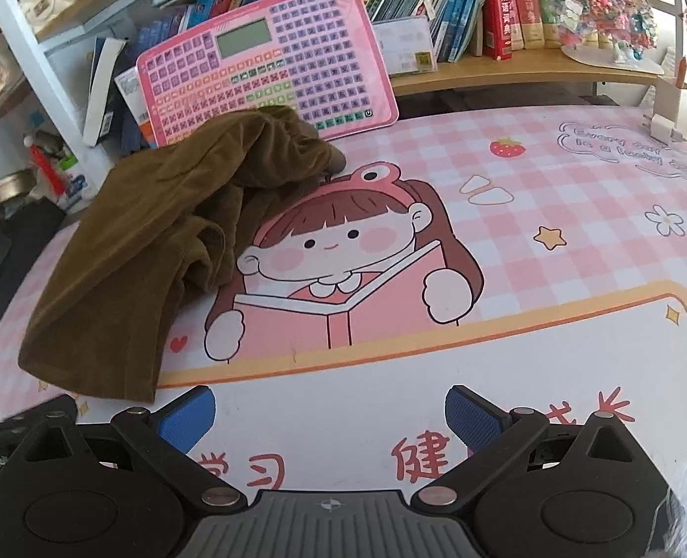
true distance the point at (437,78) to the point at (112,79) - 44 centimetres
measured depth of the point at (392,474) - 17 centimetres
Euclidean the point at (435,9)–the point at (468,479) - 53 centimetres
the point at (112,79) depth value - 39 centimetres
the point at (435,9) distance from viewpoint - 39 centimetres
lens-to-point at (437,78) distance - 41 centimetres
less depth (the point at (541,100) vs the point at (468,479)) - the point at (468,479)
